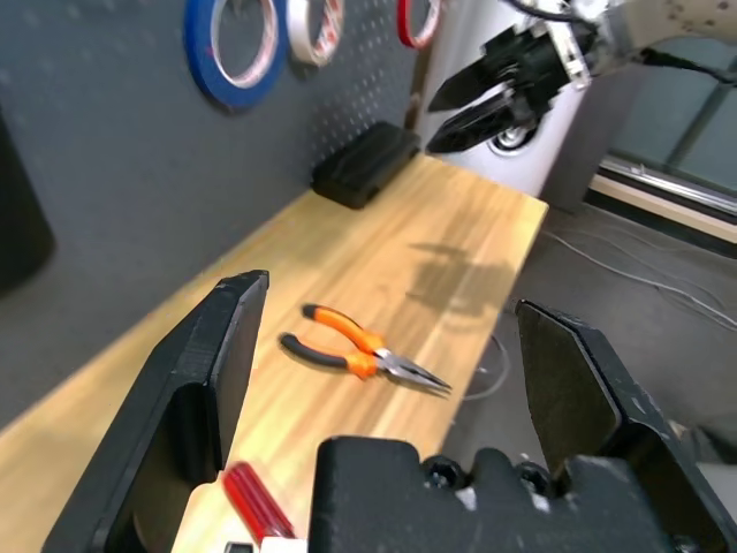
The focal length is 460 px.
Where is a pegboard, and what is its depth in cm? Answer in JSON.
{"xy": [152, 179], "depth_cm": 35.7}
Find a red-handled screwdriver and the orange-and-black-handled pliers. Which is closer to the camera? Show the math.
Red-handled screwdriver: pixel (265, 519), depth ~ 32.3 cm
Orange-and-black-handled pliers: pixel (372, 357), depth ~ 42.8 cm
Depths: 32.3 < 42.8
Closer to the camera: red-handled screwdriver
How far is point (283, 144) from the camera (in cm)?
50.1
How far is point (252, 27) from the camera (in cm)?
38.0
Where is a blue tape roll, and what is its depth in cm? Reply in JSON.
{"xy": [238, 91], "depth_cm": 38.7}
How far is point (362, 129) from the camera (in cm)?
66.6
